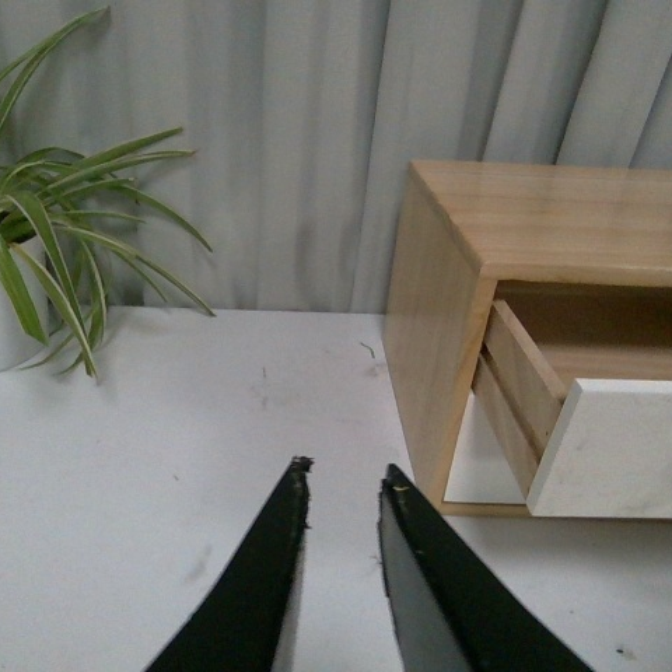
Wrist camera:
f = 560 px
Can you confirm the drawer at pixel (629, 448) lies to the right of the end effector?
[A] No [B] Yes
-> [B] Yes
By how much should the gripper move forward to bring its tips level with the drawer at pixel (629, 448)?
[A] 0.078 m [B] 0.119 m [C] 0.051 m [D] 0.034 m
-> [B] 0.119 m
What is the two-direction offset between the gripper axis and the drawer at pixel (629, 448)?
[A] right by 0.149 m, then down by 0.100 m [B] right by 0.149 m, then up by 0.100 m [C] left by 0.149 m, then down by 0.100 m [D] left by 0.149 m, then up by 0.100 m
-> [A] right by 0.149 m, then down by 0.100 m
